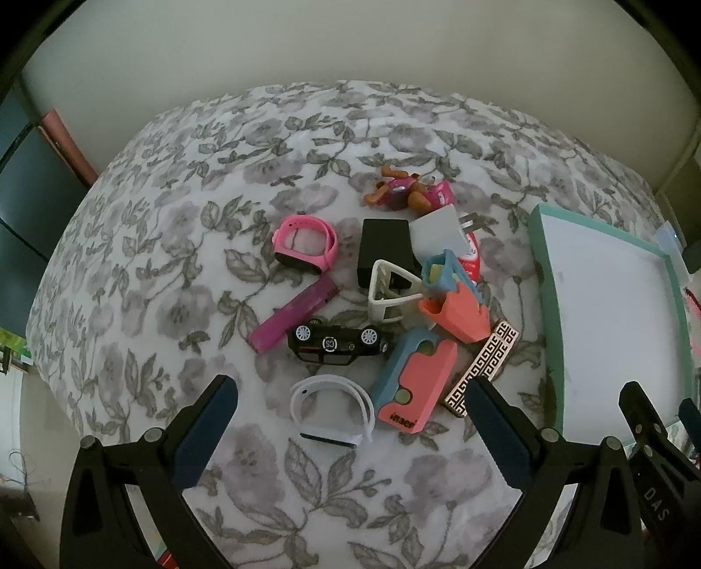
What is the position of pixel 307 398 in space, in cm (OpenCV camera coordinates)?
(-3.1, 7.1, 18.6)

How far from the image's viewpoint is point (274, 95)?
1.240ft

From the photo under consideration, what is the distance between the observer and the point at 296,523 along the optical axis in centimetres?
14.8

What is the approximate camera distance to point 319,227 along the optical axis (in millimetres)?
232

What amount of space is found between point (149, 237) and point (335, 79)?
0.426 m

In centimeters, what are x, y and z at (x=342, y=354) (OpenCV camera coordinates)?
(-0.4, 3.4, 17.2)

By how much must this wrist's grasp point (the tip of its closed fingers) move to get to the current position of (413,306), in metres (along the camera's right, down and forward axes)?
(0.040, -0.031, 0.033)

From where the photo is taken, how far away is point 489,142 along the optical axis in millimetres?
259

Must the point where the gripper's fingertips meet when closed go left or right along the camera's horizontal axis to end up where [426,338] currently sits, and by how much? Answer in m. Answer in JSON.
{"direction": "right", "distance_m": 0.052}

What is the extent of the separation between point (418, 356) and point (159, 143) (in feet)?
1.979

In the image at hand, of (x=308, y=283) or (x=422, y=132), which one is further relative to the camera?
(x=422, y=132)

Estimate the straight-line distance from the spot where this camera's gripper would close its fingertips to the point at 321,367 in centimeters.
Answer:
6.8

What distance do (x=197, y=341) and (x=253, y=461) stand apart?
113 mm

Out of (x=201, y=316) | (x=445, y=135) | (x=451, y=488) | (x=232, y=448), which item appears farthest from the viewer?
(x=445, y=135)

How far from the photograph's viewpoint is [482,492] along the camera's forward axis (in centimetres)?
14.5

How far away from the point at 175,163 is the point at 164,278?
0.236 meters

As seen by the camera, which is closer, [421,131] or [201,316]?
[201,316]

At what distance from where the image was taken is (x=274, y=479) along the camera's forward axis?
16.3 centimetres

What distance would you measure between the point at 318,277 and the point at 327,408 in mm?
105

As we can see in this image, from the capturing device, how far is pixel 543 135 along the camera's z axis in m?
0.285

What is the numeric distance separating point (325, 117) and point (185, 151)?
0.793 feet

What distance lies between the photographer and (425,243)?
7.61 inches

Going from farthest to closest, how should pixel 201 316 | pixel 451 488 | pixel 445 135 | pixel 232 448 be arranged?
1. pixel 445 135
2. pixel 201 316
3. pixel 232 448
4. pixel 451 488

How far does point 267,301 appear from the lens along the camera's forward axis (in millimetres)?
217

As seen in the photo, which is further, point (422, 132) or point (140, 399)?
point (422, 132)

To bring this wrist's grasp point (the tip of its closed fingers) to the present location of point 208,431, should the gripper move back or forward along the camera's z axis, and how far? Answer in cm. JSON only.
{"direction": "back", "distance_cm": 5.3}

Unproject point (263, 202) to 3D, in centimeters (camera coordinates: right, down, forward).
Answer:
(-9.1, -10.4, 26.1)
